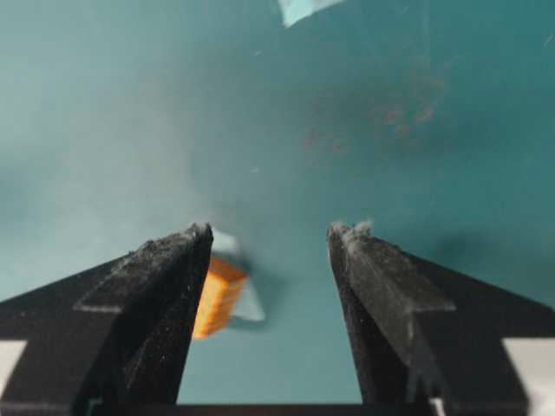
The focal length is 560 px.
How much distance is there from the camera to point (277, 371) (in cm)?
20.2

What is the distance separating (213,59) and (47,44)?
74mm

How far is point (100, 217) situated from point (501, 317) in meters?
0.176

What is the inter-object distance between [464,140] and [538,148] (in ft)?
0.073

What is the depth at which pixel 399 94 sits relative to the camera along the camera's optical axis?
0.192m

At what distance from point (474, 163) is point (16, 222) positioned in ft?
0.600

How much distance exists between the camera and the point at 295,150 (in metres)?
0.205

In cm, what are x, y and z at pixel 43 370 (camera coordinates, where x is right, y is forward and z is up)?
(-3.0, 7.4, -2.0)

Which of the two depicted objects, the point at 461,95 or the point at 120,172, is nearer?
the point at 461,95

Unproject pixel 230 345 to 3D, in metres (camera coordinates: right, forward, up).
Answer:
(-0.016, 0.207, -0.048)

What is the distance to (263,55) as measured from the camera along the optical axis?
8.24 inches

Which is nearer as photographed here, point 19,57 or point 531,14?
point 531,14

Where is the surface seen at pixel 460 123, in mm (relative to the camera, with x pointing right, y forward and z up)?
(61, 184, 30)

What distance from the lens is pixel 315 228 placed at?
0.201 meters

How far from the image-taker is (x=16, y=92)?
0.780 ft

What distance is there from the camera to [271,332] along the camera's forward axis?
0.203m

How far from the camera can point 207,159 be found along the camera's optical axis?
0.703 ft

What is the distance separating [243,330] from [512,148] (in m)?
0.111

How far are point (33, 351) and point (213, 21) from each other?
16.6cm

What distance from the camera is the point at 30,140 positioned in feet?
0.773
